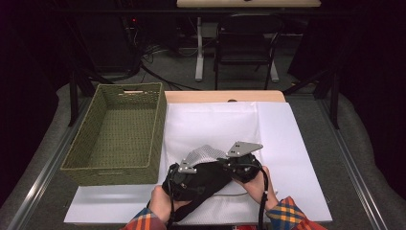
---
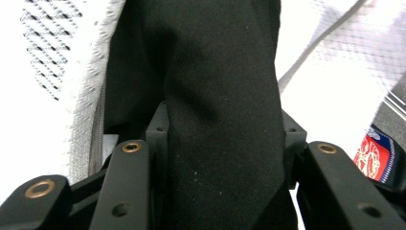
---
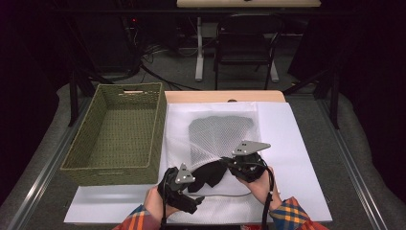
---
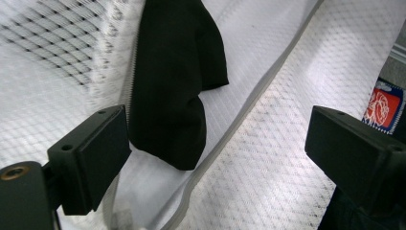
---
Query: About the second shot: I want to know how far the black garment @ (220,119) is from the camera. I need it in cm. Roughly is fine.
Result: 7 centimeters
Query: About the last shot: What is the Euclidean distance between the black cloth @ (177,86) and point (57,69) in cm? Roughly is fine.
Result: 13 centimeters
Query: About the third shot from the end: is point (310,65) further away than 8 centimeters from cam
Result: yep
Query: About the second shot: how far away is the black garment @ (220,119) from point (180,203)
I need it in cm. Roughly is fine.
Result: 3 centimeters
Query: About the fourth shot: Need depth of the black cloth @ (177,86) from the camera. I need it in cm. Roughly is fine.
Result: 13 centimeters
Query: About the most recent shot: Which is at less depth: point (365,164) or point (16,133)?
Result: point (365,164)
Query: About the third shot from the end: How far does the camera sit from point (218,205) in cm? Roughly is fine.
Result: 7 centimeters
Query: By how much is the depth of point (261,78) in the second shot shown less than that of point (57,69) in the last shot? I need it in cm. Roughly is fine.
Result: 11 centimeters
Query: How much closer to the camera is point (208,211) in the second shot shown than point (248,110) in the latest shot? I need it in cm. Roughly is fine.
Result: 10 centimeters
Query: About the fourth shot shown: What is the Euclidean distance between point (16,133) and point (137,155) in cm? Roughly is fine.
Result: 10 centimeters
